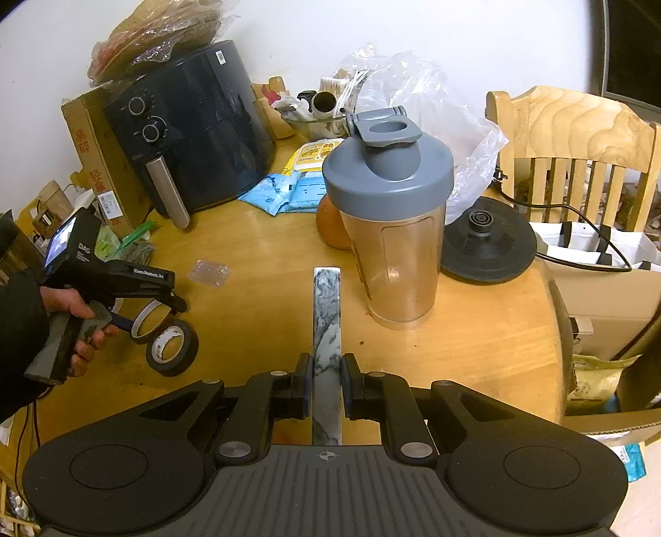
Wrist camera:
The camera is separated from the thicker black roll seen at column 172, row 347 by 0.36 m.
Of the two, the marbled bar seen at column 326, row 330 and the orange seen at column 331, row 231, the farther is the orange.
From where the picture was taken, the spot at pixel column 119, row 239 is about 0.54 m away.
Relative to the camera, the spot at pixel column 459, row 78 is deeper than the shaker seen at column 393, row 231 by 0.40 m.
